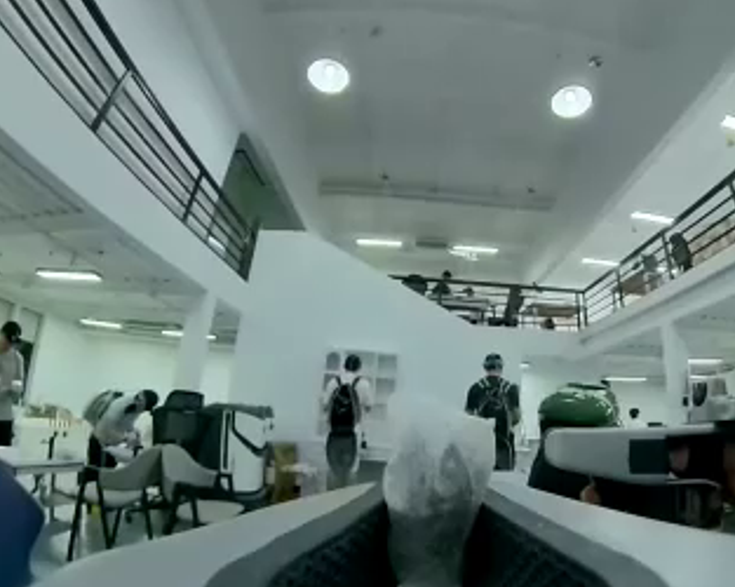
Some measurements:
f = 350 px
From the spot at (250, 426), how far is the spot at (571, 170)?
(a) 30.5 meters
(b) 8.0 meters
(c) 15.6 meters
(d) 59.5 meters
(b) 8.0 meters
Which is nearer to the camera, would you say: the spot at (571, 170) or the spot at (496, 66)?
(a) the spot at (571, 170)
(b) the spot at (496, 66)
(b) the spot at (496, 66)
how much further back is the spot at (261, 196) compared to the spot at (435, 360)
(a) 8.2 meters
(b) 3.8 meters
(b) 3.8 meters
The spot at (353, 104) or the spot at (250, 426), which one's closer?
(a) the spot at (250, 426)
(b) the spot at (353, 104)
(a) the spot at (250, 426)
